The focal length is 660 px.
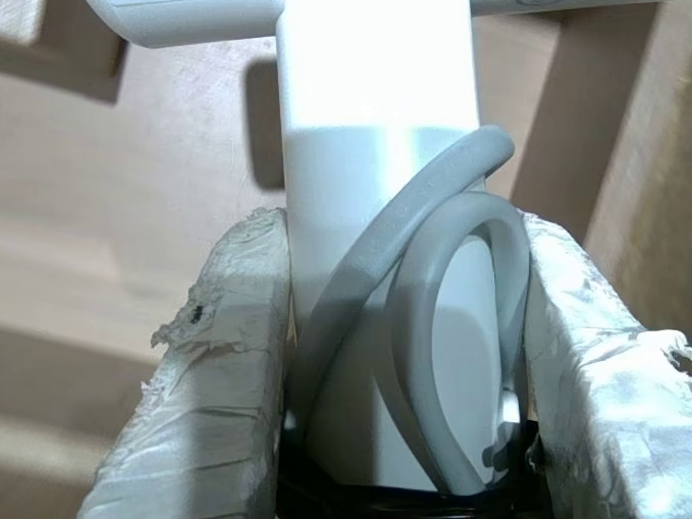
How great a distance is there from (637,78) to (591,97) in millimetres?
40

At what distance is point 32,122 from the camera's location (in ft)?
1.267

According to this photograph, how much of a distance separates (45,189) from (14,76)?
0.217 ft

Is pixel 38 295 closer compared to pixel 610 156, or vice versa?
pixel 610 156

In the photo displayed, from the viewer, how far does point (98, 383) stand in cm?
40.2

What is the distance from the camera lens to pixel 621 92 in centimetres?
30.1

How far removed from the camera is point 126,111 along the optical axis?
0.390m

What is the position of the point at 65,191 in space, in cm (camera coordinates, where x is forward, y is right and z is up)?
(39.2, -16.7, 4.0)

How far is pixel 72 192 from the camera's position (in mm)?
393

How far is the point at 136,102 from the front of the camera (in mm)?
390

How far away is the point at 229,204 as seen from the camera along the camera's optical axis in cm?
40.1

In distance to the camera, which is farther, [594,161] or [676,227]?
[676,227]

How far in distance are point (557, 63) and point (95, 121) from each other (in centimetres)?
27.7

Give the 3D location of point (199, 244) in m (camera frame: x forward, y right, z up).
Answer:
(0.402, -0.090, 0.009)

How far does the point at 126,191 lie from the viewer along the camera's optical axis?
0.395 metres

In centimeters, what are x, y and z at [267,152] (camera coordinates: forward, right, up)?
(40.0, -4.8, 6.4)

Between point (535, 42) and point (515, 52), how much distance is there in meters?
0.014

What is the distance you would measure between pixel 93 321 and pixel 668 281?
37.0 cm

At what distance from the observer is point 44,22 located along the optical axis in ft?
0.912

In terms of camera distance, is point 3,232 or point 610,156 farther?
point 3,232

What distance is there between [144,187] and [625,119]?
0.876 ft
